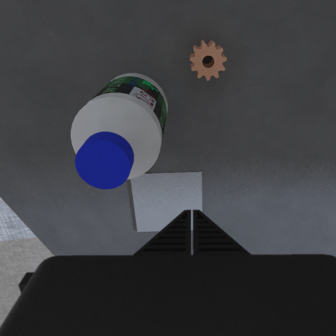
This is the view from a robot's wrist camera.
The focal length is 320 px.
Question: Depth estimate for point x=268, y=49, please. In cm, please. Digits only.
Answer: 25.1

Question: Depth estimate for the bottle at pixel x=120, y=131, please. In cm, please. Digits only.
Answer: 18.4

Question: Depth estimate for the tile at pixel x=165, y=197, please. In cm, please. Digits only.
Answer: 31.8

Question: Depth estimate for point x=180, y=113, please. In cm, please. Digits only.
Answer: 28.0

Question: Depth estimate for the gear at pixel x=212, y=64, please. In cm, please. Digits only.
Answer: 24.2

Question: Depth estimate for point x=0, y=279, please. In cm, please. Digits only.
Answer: 160.5

